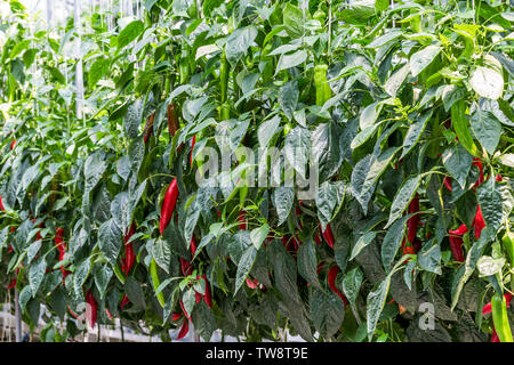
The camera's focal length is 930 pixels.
Please give distance of the green leaf at 369,175 from the red chili pepper at 168,205. [cm] Round it. Say it as you would aloud.
Answer:
Fifty-eight centimetres
I'm trying to figure out if the hanging red pepper at 62,251 or the green leaf at 369,175 is closer to the camera. Which?
Answer:
The green leaf
What depth would a depth sensor at the camera report for the red chili pepper at 168,205? [cm] Round it. Say it as you would aloud.
Answer:
Two hundred six centimetres
Find how much deeper the spot at 181,246 is than the spot at 364,95 in this image. [cm] Round it. Say it as you would aloud.
Answer:
Thirty centimetres
Tell me the distance from the viewpoint to the green chili pepper at 224,87. [cm] Round it. Say it as you would aloud.
Answer:
One hundred ninety-three centimetres
What is the depth value of the spot at 131,164? [cm] Round it. Say it as you would aloud.
Answer:
Two hundred eleven centimetres
The spot at 328,5 — depth? [cm] Round it. Say it as you would aloud.
Answer:
One hundred eighty-seven centimetres
